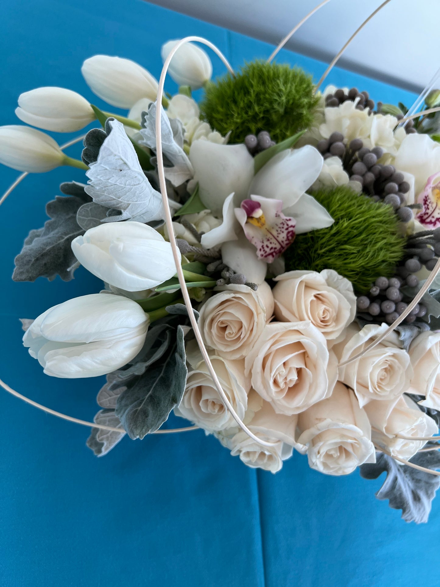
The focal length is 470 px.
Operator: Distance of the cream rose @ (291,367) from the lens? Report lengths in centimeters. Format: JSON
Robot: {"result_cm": 26.7}
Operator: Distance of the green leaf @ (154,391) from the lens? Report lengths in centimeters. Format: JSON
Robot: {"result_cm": 27.1}
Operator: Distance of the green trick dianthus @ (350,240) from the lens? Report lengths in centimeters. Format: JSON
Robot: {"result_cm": 28.0}
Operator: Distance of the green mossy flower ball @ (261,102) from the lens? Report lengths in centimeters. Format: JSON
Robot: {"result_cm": 29.4}
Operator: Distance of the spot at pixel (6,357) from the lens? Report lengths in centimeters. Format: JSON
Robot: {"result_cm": 36.3}
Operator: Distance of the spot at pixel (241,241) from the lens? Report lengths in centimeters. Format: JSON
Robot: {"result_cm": 30.2}
